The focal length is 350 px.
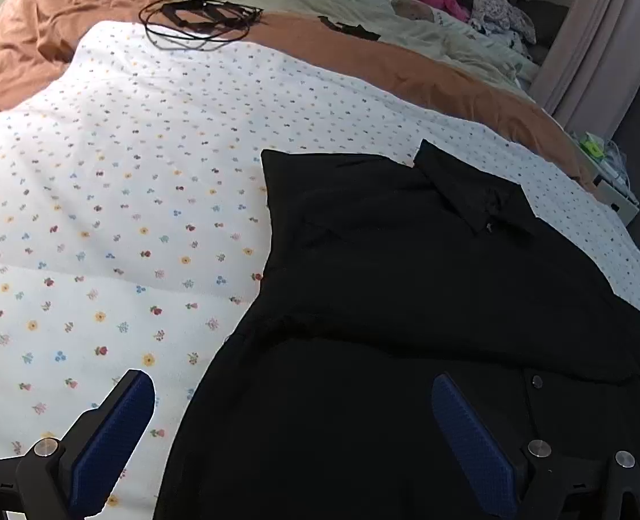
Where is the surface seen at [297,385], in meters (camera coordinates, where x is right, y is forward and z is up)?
(-0.012, 0.187, -0.069)

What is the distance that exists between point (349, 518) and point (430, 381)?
0.10m

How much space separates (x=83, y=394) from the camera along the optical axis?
151 mm

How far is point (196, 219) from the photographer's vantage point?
0.28m

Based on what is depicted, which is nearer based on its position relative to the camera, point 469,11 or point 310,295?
point 310,295

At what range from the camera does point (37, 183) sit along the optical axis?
24.7cm

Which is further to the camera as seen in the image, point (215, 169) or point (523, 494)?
point (215, 169)

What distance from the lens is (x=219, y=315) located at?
21.8 cm

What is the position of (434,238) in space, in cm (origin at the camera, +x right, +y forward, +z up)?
(10.7, 31.7, 2.1)

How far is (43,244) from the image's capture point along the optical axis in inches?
8.24

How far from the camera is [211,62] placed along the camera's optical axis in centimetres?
48.3

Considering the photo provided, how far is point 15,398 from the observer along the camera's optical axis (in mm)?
130

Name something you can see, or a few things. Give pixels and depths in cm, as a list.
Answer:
- floral sheet (59, 247): 21.2 cm
- black shirt (431, 310): 25.0 cm

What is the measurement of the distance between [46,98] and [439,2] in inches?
62.25

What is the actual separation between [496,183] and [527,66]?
1.41 metres

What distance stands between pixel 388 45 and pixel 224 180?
54.0 cm

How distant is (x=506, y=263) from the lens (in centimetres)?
34.1

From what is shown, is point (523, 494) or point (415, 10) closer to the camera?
point (523, 494)
